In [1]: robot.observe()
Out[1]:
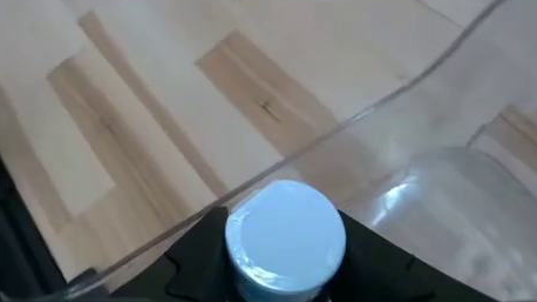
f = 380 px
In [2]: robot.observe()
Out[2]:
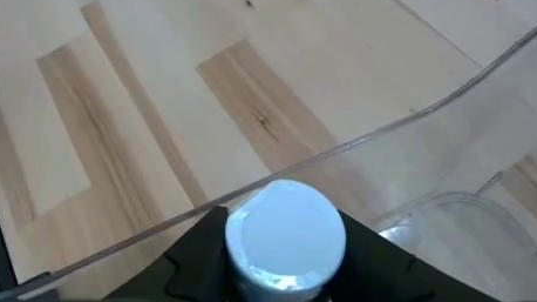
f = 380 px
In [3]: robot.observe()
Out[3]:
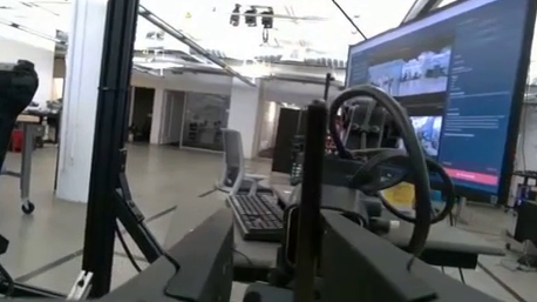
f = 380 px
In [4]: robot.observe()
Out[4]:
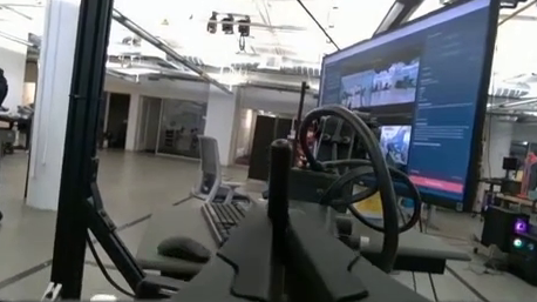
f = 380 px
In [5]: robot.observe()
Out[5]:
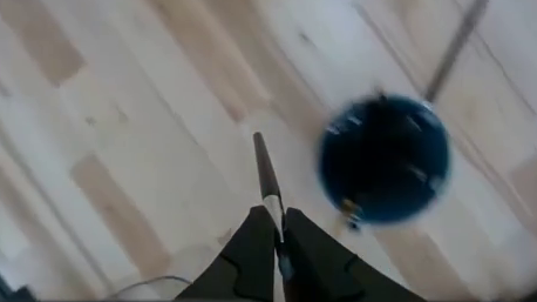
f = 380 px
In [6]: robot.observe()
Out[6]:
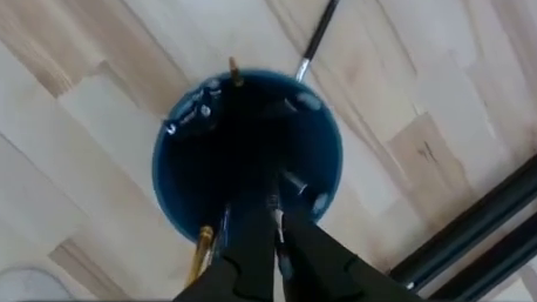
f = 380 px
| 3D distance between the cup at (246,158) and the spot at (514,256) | 12.8in |
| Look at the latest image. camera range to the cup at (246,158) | 6.8in |
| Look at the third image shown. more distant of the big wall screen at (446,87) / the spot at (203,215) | the spot at (203,215) |
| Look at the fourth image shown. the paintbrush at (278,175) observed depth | 4.0in |
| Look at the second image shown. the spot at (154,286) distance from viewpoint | 2.4in |
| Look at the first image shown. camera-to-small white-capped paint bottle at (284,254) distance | 3.2in |
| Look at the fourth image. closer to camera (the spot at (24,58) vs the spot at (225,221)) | the spot at (225,221) |
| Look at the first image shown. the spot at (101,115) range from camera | 9.7in |
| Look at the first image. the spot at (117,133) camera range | 9.5in |
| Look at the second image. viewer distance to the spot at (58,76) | 9.5in |
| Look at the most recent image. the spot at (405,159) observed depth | 13.2in |
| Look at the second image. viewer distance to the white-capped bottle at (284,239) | 3.3in |
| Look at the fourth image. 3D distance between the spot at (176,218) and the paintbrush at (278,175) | 44.3in |
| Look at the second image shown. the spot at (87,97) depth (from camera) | 9.1in |
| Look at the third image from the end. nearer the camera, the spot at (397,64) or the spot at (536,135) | the spot at (397,64) |
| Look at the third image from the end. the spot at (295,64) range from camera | 200.8in |
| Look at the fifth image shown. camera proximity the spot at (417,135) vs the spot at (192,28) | the spot at (417,135) |
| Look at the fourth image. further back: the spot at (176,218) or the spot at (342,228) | the spot at (176,218) |
